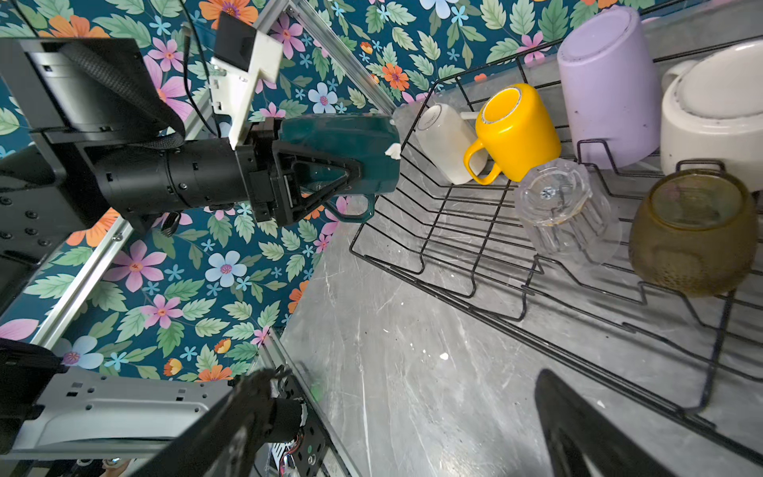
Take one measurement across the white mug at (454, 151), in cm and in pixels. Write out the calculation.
True span ≈ 12.6 cm
Edge pixels: (433, 106), (468, 181)
Span in the image = √((468 − 433)² + (181 − 106)²) = 83 px
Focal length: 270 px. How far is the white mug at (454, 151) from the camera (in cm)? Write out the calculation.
Distance from the camera = focal length × true span / span in the image = 270 × 12.6 / 83 = 41.0 cm
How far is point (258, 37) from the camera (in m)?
0.206
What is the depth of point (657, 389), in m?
0.229
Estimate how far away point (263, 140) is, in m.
0.241
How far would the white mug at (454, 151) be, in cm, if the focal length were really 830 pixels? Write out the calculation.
Distance from the camera = focal length × true span / span in the image = 830 × 12.6 / 83 = 126.0 cm
